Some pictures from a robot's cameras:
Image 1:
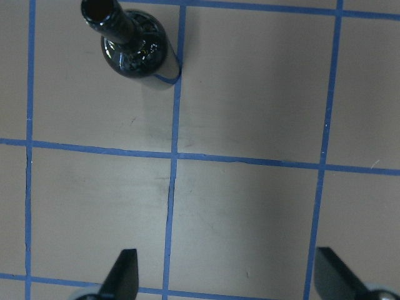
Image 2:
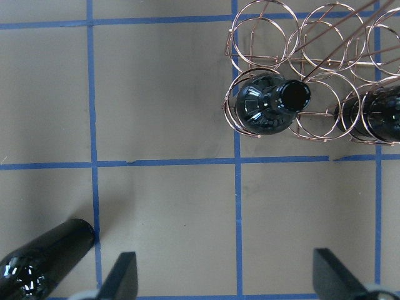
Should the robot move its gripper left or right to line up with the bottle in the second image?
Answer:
Right.
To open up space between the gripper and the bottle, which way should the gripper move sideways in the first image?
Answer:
Right.
